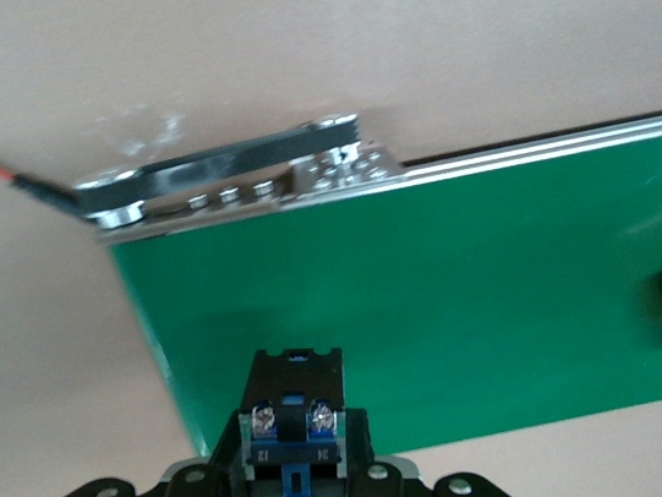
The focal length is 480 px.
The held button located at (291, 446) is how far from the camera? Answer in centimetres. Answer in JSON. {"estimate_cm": 12.9}
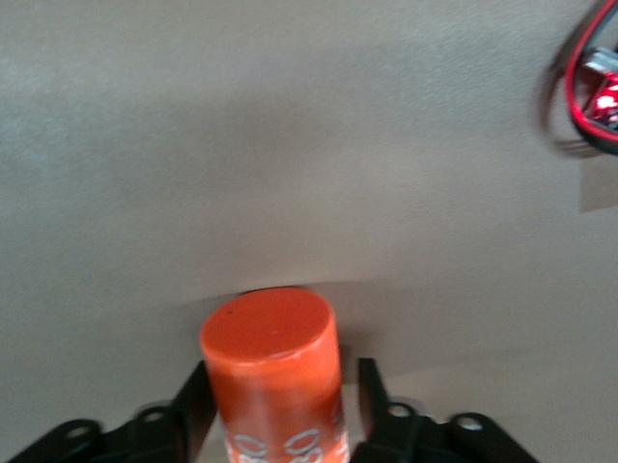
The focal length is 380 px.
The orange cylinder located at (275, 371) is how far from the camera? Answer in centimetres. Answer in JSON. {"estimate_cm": 10.9}
